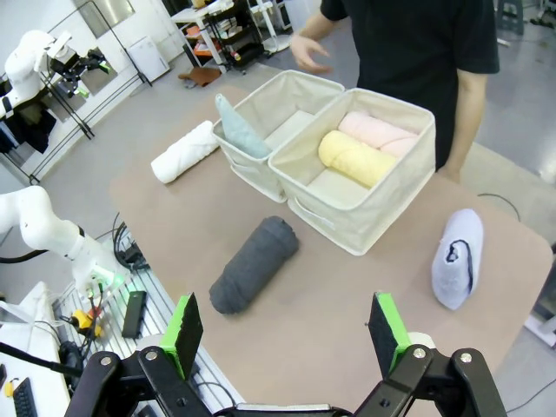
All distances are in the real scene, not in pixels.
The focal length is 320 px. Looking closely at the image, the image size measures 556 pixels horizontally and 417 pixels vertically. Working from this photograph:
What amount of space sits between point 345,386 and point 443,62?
2.234 ft

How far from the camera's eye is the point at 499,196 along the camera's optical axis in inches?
56.42

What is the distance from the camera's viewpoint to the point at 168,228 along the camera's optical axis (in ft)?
2.579

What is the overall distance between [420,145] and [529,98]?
211.7cm

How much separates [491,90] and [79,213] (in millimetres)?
3673

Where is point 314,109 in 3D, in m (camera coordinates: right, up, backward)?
(0.087, 0.290, -0.829)

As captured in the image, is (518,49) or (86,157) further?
(86,157)

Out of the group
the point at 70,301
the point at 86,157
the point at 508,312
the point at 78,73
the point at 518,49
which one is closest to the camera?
the point at 508,312

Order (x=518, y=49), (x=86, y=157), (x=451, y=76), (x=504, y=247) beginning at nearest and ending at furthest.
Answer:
(x=504, y=247), (x=451, y=76), (x=518, y=49), (x=86, y=157)

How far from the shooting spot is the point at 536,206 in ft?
4.339

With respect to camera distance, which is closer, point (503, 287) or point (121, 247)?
point (503, 287)

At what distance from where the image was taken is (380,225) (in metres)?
0.561

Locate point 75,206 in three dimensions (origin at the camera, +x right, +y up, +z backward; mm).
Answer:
(-2058, 88, -2675)

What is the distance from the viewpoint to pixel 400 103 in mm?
589

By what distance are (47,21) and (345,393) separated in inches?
174.42

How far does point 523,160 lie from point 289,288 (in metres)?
1.770

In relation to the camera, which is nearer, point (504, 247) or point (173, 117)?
point (504, 247)

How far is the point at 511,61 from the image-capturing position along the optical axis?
197.5cm

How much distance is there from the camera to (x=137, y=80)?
12.181 feet

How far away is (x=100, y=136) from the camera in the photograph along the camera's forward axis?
3.341 meters

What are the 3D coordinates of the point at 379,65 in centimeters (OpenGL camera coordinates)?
(23.4, 36.0, -67.8)

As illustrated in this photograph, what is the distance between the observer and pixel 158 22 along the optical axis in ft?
11.275

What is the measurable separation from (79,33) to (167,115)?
179.9 cm
